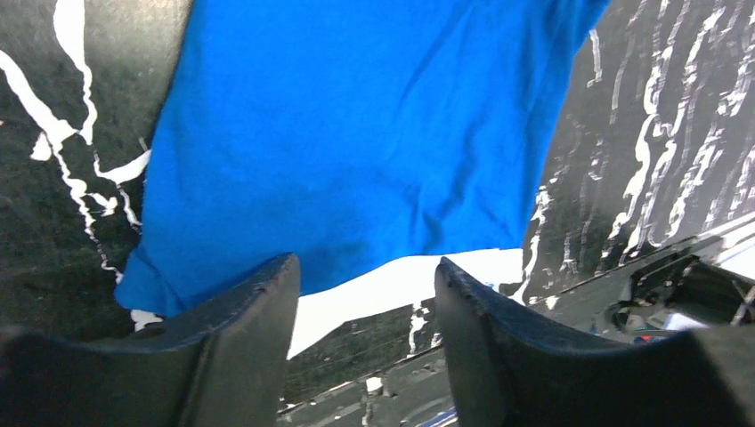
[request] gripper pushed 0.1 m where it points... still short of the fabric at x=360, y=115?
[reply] No.
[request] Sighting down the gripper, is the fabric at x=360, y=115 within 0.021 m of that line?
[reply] No.
